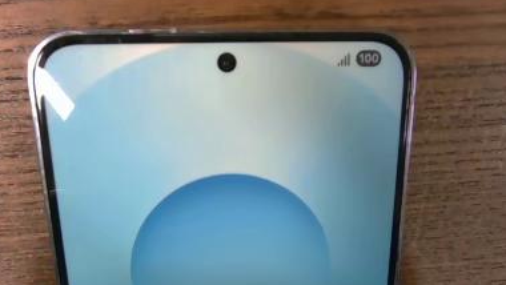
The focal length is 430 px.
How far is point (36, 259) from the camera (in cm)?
9.3
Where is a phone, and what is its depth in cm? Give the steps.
Position in the image: (224, 137)
Edges: (51, 235), (400, 235)
Span in pixels = 400 - 51 = 349 px
True span ≈ 7.0 cm
Distance = focal length * true span / span in pixels = 430 * 7.0 / 349 = 8.6 cm
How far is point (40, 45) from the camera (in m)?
0.075
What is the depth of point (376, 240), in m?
0.089
